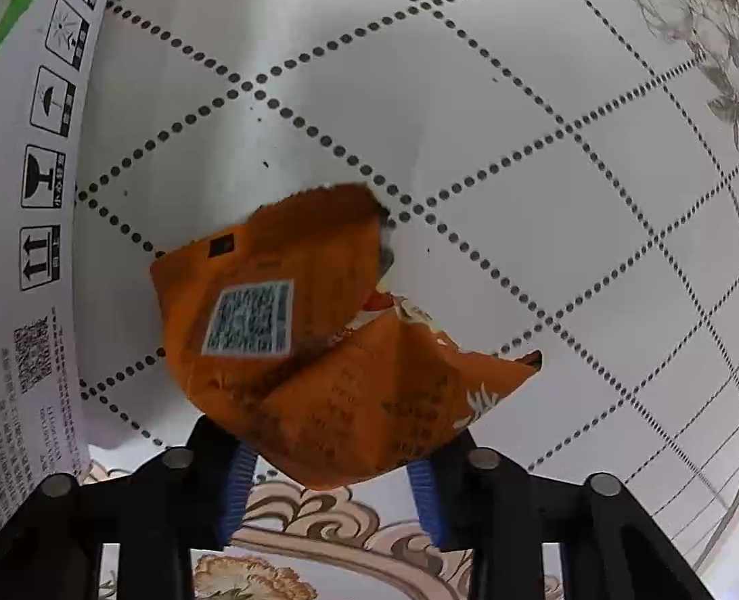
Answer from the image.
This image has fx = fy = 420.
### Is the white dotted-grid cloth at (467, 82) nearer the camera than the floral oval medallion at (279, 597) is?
Yes.

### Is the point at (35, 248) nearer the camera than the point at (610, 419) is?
Yes.

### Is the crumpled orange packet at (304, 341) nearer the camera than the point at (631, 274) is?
Yes.

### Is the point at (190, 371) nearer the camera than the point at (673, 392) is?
Yes.

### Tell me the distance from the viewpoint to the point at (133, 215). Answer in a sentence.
The camera is separated from the point at (133, 215) by 104 mm.

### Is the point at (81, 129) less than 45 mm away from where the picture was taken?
No.

